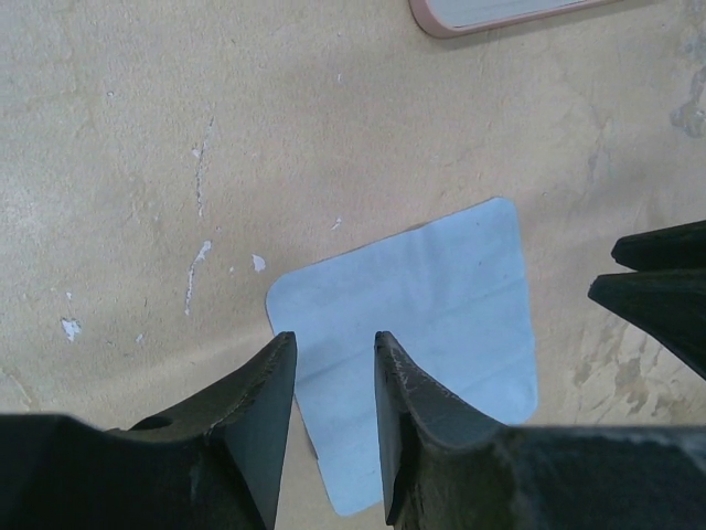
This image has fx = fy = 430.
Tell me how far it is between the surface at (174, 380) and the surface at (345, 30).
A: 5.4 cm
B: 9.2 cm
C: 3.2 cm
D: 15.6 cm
D
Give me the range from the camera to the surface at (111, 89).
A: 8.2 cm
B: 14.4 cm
B
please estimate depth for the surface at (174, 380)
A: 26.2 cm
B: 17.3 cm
B
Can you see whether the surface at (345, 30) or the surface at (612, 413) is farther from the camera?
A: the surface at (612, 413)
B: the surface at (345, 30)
A
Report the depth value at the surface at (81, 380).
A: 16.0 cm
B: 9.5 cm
A
